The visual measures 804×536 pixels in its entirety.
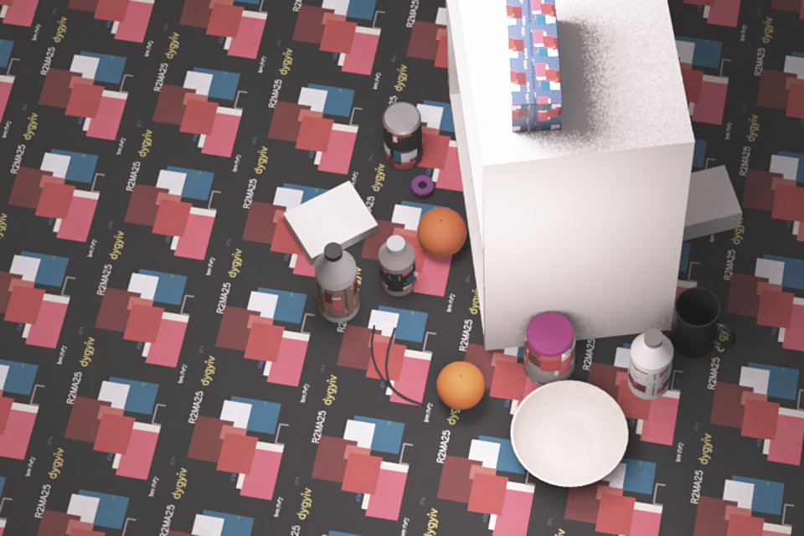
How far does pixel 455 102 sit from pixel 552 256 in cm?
56.4

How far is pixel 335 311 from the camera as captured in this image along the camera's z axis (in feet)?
14.10

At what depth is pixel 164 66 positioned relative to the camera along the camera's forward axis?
4.59 metres

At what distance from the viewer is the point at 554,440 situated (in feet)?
13.81

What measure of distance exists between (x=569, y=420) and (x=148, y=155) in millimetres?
887

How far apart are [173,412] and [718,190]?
38.95 inches

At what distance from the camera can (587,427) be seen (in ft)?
13.84

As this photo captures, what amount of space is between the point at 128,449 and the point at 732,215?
108.2cm

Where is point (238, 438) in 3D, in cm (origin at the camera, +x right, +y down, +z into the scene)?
(-26.8, 27.9, 423.5)

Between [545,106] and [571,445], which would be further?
[571,445]

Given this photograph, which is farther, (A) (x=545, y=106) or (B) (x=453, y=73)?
(B) (x=453, y=73)

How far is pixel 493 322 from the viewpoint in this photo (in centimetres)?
421.3

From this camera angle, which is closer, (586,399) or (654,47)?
(654,47)

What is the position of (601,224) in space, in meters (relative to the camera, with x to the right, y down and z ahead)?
(0.307, -0.067, 3.969)

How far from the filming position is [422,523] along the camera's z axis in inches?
163.44

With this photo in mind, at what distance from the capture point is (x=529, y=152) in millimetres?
3787

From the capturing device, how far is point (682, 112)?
3.81 metres

